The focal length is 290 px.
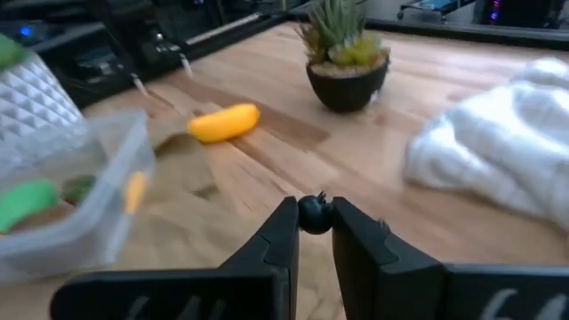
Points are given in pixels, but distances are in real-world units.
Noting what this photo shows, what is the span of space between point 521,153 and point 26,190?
0.44 m

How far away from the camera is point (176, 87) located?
543 millimetres

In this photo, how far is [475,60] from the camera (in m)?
0.42

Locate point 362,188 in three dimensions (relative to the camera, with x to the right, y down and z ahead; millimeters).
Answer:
(67, 25, 269)

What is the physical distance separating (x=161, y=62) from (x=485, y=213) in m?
0.62

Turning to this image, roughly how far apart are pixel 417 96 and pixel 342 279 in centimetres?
34.7

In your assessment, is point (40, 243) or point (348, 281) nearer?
point (348, 281)

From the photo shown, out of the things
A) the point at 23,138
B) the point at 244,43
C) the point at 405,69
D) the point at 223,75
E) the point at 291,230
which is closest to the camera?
the point at 291,230

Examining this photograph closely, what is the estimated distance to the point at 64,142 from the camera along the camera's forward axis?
1.071 feet

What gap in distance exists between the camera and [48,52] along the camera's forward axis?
0.79 meters

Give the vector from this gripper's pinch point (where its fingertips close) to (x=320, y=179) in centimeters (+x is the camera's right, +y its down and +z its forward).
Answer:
(1.9, 0.0, 17.9)

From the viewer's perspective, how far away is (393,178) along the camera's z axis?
27.2 cm

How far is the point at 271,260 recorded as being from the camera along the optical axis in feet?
0.20

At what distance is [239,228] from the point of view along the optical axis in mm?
249

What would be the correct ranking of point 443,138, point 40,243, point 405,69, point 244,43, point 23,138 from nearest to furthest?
point 40,243
point 443,138
point 23,138
point 405,69
point 244,43

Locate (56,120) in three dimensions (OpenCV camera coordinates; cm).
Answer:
(-31.6, -5.5, 38.5)

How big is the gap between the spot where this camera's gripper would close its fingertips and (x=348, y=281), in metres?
0.03

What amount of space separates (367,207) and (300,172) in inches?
3.20

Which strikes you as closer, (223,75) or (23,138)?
(23,138)

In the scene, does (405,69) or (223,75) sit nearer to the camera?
(405,69)

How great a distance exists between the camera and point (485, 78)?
37.8cm

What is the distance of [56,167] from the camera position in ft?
1.08

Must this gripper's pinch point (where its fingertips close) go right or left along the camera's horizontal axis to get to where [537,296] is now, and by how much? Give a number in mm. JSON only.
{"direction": "right", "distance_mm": 21}

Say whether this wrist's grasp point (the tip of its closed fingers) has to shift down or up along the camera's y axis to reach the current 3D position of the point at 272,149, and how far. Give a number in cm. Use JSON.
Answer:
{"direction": "up", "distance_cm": 3.2}

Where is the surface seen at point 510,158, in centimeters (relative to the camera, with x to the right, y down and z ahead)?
(16.5, -0.2, 21.3)

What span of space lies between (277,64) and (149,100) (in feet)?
0.80

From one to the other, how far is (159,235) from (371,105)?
0.29m
